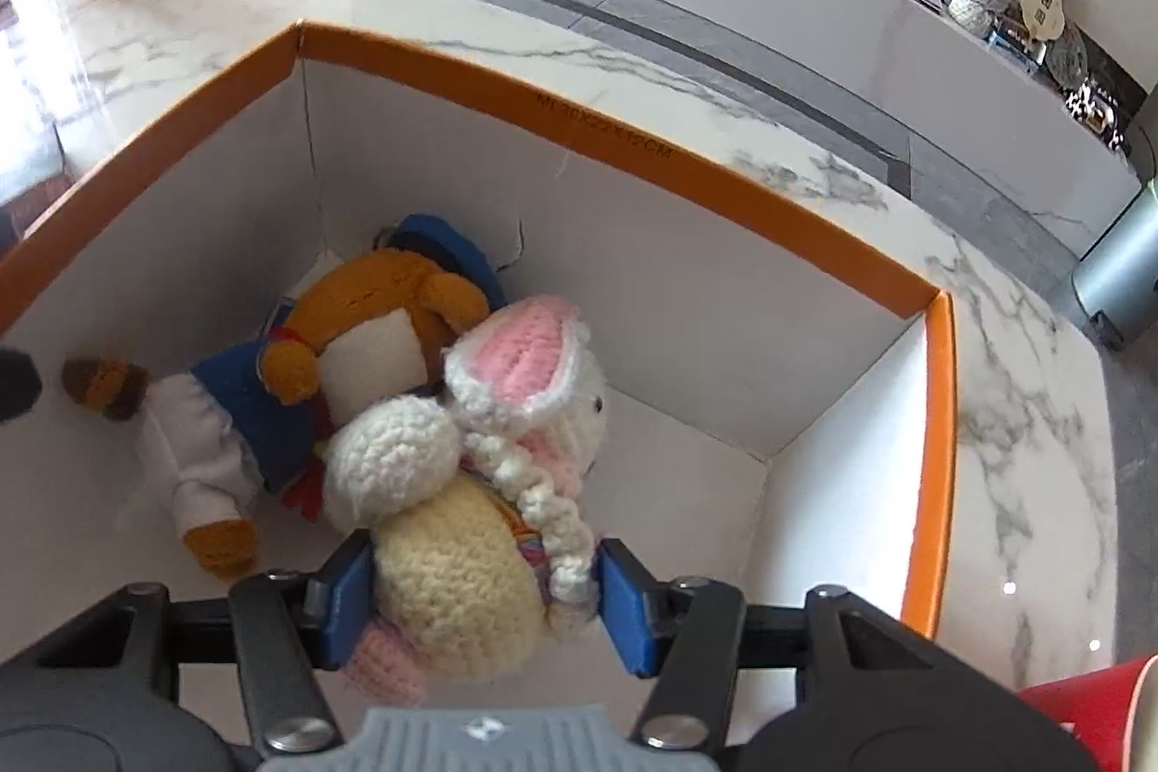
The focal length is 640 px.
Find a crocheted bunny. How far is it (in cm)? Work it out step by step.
Position in the image: (464, 490)
Endpoints: (451, 348), (496, 675)
Span in pixels = √((496 - 451)² + (675 - 348)²) = 330 px
Physical span ≈ 7.5 cm
Depth = focal length · physical span / span in pixels = 640 · 7.5 / 330 = 14.5 cm
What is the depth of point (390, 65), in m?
0.175
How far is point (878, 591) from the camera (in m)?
0.123
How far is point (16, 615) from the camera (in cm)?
15.8
